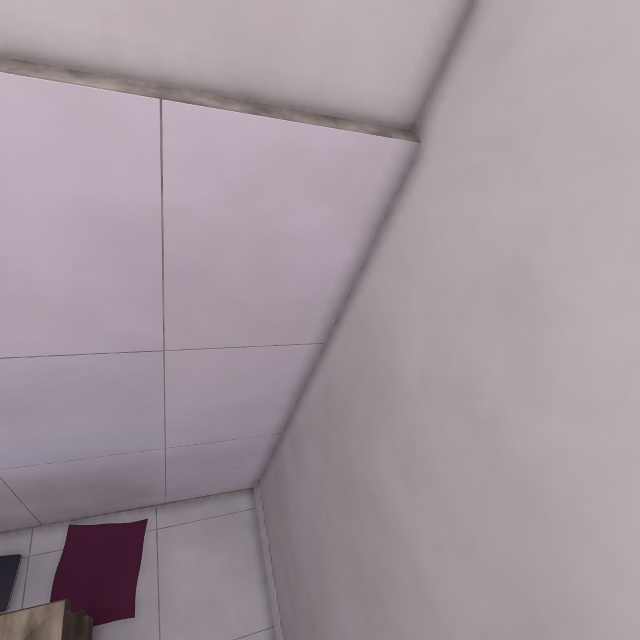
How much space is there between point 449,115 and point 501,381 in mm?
348

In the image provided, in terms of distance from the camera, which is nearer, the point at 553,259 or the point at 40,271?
the point at 553,259

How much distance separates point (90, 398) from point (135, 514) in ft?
2.851

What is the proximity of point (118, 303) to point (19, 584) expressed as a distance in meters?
1.255

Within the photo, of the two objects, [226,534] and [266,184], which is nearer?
[266,184]

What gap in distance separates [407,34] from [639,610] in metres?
0.634

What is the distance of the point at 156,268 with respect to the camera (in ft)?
2.124

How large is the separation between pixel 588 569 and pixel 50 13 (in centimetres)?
74.2

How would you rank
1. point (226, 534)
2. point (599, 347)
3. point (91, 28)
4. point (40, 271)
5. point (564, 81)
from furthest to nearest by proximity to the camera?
point (226, 534) → point (40, 271) → point (91, 28) → point (564, 81) → point (599, 347)

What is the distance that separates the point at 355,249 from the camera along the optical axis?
0.728 m

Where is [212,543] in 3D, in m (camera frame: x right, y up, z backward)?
(-0.409, -0.850, -1.530)

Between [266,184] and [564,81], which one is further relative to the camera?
[266,184]

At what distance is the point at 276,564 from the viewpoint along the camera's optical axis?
140.5 centimetres

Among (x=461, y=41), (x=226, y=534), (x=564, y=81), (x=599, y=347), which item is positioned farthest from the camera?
(x=226, y=534)

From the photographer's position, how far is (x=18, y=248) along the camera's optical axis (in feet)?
1.833

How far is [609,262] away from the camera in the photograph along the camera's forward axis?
34.5 centimetres

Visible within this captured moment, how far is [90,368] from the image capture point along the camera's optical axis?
0.805 metres

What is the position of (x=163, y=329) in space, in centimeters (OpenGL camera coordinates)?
(-29.9, -1.8, -76.8)

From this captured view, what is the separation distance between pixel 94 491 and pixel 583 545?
139.1 cm

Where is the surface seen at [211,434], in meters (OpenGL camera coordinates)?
(-0.320, -0.338, -1.187)

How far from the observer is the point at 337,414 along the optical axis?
34.98 inches

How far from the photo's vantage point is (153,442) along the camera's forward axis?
1133 mm

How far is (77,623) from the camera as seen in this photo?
3.526ft
